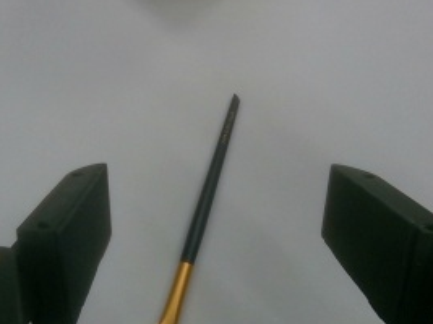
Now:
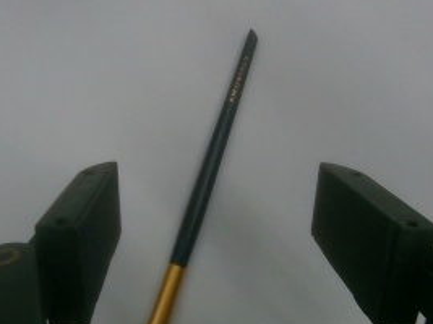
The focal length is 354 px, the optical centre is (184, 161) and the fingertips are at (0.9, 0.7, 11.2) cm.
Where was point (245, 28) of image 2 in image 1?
[230, 93]
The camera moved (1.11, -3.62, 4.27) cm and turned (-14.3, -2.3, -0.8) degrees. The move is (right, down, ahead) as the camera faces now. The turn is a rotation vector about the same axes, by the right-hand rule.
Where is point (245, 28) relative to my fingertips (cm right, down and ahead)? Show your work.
Same point in image 1: (230, 93)
Lens distortion: small
Without the rotation = (230, 93) rotated by (14.3, 2.3, 0.8) degrees = (251, -5)
Shift in y = -5 − 28 = -33 px
Pixels from centre = -5 − 161 = -166 px
Depth = (focal length × move down − pixels from centre × move ahead) ÷ shift = (354 × (-3.62) − (-166) × 4.27) ÷ (-33) = (-1281.48 − (-708.82)) ÷ (-33) = -572.66 ÷ (-33) = 17.4 cm
Right of the camera = (x − centre x) × depth ÷ focal length = (245 − 184) × 17.4 ÷ 354 = 3.0 cm
Down from the camera = (y − centre y) × depth ÷ focal length = (28 − 161) × 17.4 ÷ 354 = -6.5 cm
From the fingertips = (right, down, depth) − fingertips = (3.0, -6.5, 17.4) − (0.9, 0.7, 11.2) = (2.1, -7.2, 6.2) cm
If I closed now, would that point be between the fingertips? no
